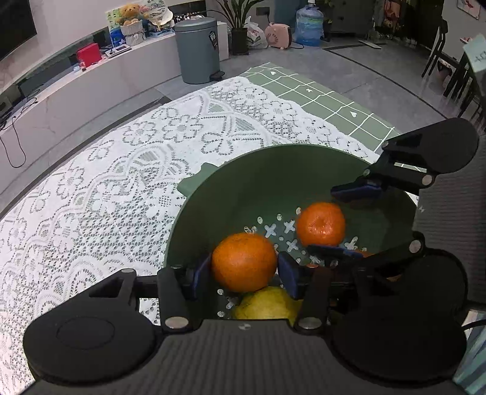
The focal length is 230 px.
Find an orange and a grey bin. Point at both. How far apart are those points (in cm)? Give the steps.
Orange: pixel (243, 261), depth: about 13.4 cm
Grey bin: pixel (199, 50), depth: about 105.7 cm
Difference in the image plane: about 93.2 cm
Depth difference = 105.7 - 13.4 = 92.3 cm
Distance = sqrt(difference in the image plane^2 + depth difference^2) = sqrt(93.2^2 + 92.3^2) = 131.2 cm
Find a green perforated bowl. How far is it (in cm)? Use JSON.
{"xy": [243, 182], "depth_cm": 18.4}
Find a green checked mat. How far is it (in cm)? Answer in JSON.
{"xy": [319, 97], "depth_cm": 38.4}
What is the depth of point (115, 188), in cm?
26.5
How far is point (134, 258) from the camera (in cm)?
21.2
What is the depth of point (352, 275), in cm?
9.2
